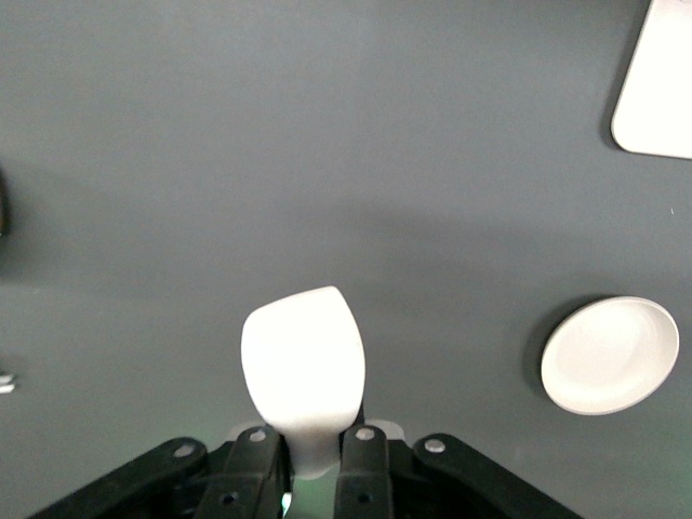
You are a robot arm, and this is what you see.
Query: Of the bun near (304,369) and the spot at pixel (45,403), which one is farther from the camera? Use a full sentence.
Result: Between the spot at pixel (45,403) and the bun near (304,369), the object deeper in the scene is the spot at pixel (45,403).
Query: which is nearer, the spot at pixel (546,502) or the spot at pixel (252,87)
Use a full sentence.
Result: Comparing how far the spot at pixel (546,502) and the spot at pixel (252,87) are from the camera, the nearer is the spot at pixel (546,502).
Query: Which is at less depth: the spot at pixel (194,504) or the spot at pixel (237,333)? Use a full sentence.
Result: Looking at the spot at pixel (194,504) and the spot at pixel (237,333), what sits nearer the lens is the spot at pixel (194,504).
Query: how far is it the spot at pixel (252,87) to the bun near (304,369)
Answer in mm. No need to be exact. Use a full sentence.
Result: The distance of the spot at pixel (252,87) from the bun near (304,369) is about 427 mm.
